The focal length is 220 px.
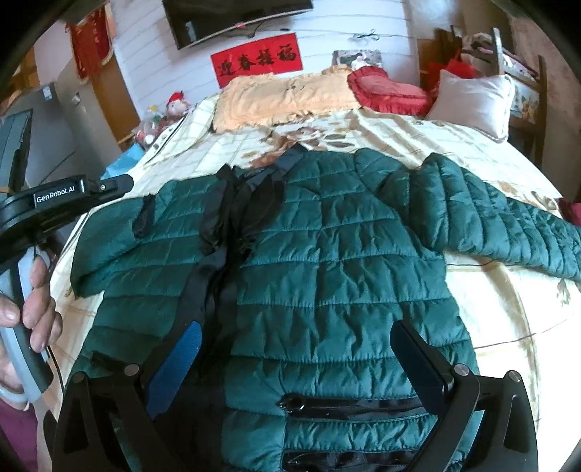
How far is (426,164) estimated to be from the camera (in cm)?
23.7

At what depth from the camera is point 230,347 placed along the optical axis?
169mm

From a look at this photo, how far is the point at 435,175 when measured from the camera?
0.712ft

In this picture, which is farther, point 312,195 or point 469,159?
point 469,159

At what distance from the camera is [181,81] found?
90.6 cm

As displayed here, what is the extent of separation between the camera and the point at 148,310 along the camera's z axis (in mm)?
207

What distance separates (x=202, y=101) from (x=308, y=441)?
1289 millimetres

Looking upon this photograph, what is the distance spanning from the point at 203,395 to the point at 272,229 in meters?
0.190

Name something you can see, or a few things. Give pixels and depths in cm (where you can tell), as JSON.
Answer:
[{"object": "dark green quilted jacket", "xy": [326, 261], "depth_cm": 21.3}, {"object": "television", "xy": [232, 17]}]

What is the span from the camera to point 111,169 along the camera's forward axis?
801 millimetres

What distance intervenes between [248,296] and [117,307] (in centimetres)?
19.6

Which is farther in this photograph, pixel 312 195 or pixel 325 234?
pixel 312 195

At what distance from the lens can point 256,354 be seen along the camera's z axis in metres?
0.162

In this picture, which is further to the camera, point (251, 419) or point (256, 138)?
point (256, 138)

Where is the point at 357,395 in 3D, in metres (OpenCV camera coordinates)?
(0.044, 0.094, 0.128)

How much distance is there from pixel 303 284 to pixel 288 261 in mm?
33

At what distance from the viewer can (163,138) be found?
0.836 meters

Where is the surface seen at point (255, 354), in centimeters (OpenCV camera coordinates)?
(-2.9, 7.5, 16.1)
